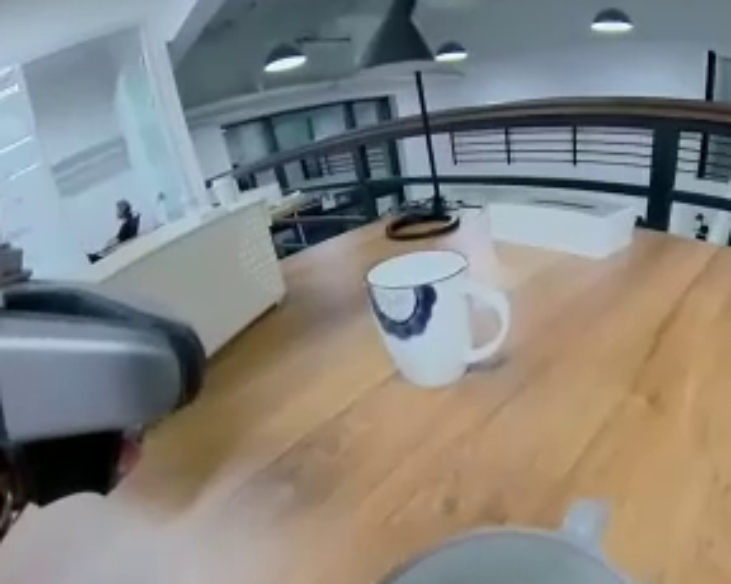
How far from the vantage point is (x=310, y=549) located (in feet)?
0.650

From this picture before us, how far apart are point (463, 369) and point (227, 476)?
20.4cm

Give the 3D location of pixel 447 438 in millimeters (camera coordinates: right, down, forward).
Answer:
(53, 98, 244)

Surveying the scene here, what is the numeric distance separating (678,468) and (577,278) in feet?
1.013

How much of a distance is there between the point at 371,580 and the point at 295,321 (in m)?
0.368

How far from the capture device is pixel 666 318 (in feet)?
0.996

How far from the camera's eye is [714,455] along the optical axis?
153 millimetres

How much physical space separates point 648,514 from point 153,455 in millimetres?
408

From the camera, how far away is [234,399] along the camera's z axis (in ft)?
1.240

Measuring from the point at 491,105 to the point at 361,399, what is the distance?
1.142m

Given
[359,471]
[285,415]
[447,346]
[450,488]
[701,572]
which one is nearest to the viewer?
[701,572]

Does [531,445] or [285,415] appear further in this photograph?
[285,415]

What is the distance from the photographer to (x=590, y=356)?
280 mm

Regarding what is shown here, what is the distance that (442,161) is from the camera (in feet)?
25.588

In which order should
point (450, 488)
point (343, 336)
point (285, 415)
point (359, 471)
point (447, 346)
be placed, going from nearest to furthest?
point (450, 488), point (359, 471), point (447, 346), point (285, 415), point (343, 336)

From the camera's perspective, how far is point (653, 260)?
440 mm

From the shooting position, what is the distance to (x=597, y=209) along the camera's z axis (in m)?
0.505

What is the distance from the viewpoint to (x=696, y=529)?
4.65 inches

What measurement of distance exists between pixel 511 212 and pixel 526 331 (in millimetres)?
313

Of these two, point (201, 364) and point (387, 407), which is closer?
point (201, 364)

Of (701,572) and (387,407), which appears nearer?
(701,572)

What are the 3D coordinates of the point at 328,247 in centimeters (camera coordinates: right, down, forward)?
(-7.3, -8.8, 81.8)

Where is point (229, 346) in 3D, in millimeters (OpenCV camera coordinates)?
(-171, 61, 498)
